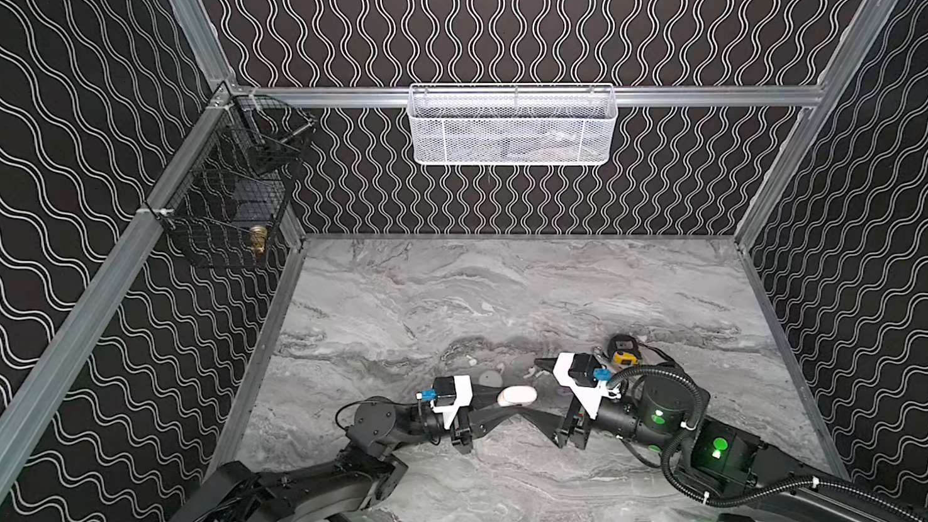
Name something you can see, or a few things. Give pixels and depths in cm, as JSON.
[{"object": "brass object in basket", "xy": [256, 231], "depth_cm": 83.8}]
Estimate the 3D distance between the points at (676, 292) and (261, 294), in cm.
98.2
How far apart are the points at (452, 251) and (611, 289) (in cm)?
41.1
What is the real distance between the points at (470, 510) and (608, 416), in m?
0.38
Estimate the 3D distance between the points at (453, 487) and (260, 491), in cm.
42.9
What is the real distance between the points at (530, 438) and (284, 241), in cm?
81.9
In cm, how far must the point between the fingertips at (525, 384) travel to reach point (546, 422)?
7.5
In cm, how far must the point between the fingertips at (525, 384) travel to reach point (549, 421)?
7.7
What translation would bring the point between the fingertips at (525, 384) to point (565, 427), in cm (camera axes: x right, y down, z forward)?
4.5, 3.7, -7.7
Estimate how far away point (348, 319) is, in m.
1.07
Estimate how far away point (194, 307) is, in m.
0.86
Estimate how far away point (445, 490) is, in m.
0.84
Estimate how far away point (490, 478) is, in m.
0.85
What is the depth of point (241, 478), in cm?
46.8
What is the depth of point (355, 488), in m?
0.59
